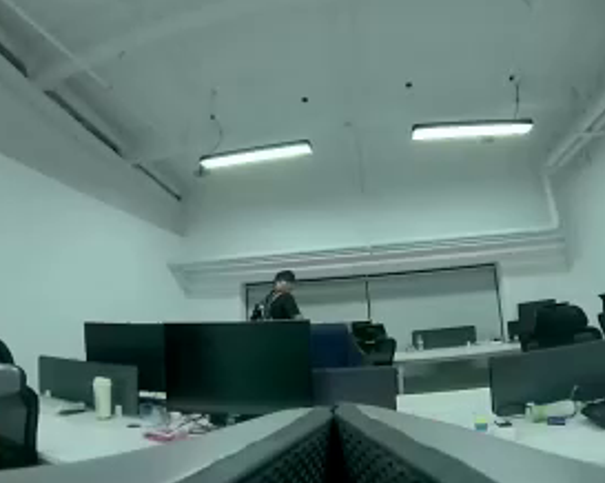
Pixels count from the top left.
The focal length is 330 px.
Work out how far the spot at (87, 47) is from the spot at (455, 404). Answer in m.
Approx. 3.76m

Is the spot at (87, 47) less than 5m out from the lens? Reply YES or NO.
YES

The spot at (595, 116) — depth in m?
Approx. 2.35m

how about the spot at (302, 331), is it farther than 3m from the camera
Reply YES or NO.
NO

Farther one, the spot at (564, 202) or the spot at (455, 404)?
The spot at (564, 202)

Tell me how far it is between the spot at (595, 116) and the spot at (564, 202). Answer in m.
Approx. 1.62m

